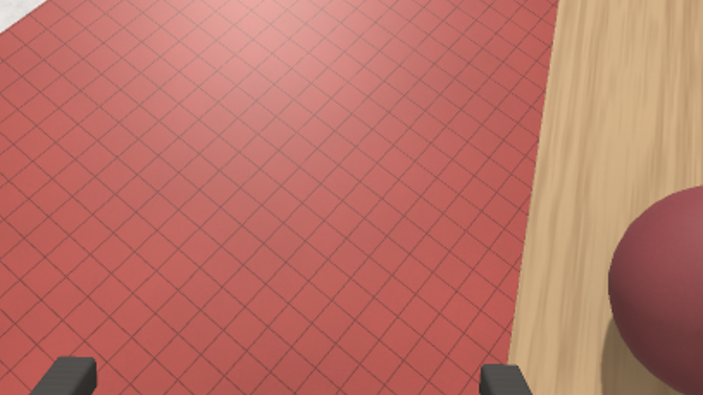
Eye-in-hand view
- Determine how far the end effector tips are from the surface at (x=598, y=330).
- 96 millimetres
- Determine how far the end effector tips are from the surface at (x=404, y=144).
- 89 millimetres
- Determine how far the end effector tips are from the surface at (x=4, y=261).
- 92 millimetres
